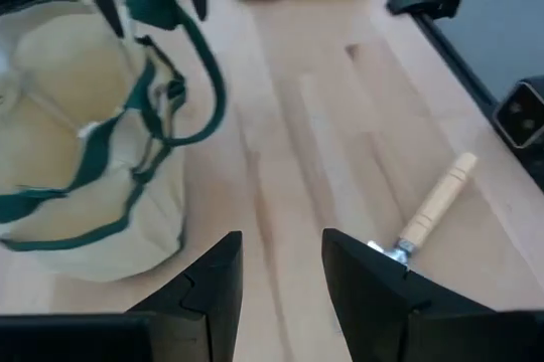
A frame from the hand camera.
Would turning the camera to the left make the wooden handle drift toward the edge of the frame?
A: no
B: yes
B: yes
If the image centre were the origin and the x-axis pointed left, would the wooden handle's x value be positive or negative?
A: negative
B: positive
A: negative
Pushed sideways the long way to the frame's border, which border does the bag at [107, 172] hit, right or left?
A: right
B: left
A: right
